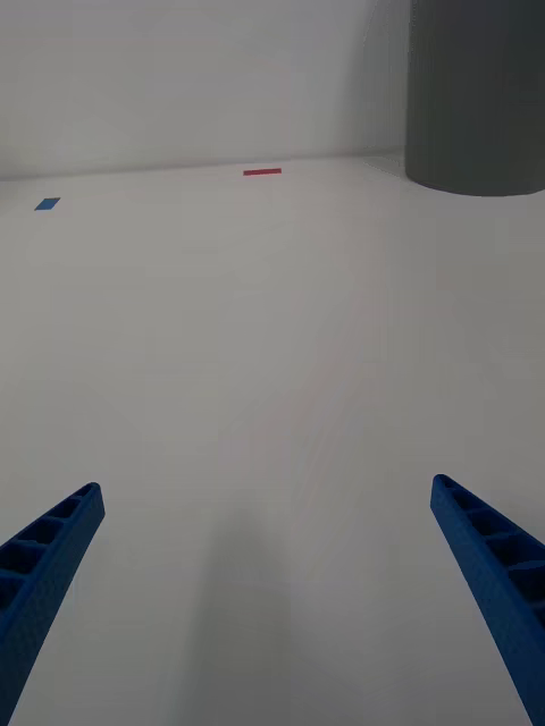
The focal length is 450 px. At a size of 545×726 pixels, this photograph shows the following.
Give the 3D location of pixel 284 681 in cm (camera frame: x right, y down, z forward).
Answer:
(0.4, 10.0, 14.0)

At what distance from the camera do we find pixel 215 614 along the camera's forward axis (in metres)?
0.156

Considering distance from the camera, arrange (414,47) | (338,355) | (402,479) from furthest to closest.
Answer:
1. (414,47)
2. (338,355)
3. (402,479)

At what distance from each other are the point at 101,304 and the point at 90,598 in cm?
21.7

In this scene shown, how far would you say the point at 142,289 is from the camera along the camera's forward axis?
1.112 feet

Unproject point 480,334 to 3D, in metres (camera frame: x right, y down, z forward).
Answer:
(0.129, -0.019, 0.274)

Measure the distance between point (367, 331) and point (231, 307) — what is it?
0.096 metres

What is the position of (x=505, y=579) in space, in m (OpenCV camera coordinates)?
(0.047, 0.043, 0.089)

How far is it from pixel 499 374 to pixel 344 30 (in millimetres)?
480

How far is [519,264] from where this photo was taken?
33.6 cm

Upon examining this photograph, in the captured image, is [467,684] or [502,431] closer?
[467,684]

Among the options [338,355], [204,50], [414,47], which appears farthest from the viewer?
[204,50]

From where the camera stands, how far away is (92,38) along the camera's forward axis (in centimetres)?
50.0

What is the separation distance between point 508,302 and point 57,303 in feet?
1.051

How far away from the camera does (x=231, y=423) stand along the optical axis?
0.748 ft

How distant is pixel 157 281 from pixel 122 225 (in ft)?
0.429

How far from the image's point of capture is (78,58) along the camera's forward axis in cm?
50.9

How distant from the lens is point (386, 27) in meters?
0.516

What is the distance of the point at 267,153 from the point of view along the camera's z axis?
57.9 centimetres

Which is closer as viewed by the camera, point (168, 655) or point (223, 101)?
point (168, 655)

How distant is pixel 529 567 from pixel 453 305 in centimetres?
23.4

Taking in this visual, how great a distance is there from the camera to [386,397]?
23.6cm
